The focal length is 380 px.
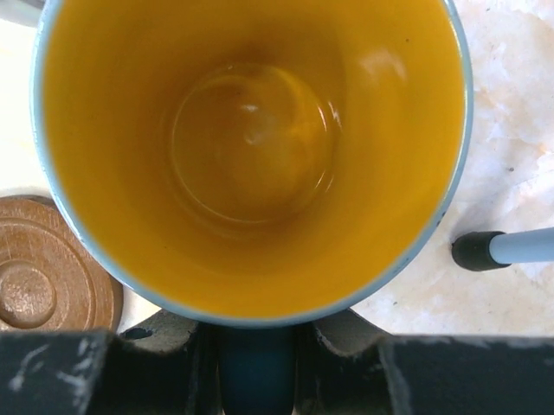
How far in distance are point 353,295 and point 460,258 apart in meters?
0.139

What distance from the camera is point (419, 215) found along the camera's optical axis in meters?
0.078

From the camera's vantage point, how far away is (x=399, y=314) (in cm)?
20.3

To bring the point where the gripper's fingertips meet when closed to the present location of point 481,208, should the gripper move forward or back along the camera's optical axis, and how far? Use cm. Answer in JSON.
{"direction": "forward", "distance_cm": 4.6}

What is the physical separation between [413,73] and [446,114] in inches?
0.58

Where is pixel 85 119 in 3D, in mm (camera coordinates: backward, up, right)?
(-81, 19, -42)

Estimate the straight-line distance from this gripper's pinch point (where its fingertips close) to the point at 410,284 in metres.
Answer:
0.096

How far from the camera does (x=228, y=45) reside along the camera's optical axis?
126 millimetres

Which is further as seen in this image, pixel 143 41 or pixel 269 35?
pixel 269 35

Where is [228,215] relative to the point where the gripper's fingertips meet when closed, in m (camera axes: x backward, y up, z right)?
(0.000, 0.018, -0.013)

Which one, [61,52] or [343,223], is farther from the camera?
[343,223]

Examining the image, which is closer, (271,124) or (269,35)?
(269,35)

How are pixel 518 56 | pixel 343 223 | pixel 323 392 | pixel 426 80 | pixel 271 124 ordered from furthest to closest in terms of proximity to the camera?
pixel 518 56, pixel 271 124, pixel 343 223, pixel 426 80, pixel 323 392

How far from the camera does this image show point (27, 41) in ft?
0.638

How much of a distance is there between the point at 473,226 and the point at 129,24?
183 millimetres

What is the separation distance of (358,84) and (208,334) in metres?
0.082

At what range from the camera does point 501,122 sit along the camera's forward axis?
18.8cm

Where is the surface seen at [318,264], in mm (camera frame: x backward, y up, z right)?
(-94, -14, 10)

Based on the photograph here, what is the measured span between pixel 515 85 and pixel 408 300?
0.399 feet

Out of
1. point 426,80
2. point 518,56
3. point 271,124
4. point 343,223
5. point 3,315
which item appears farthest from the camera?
point 3,315

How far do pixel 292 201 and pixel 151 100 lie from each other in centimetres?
6.3

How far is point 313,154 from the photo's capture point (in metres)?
0.146

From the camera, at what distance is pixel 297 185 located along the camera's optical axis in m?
0.148

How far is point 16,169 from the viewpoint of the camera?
204mm

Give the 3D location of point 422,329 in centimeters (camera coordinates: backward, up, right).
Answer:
(-20.4, -6.7, 7.9)

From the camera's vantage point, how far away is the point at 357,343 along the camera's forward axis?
6.7 cm

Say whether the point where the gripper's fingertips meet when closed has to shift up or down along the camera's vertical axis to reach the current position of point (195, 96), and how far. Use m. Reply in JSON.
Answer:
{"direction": "up", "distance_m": 0.064}
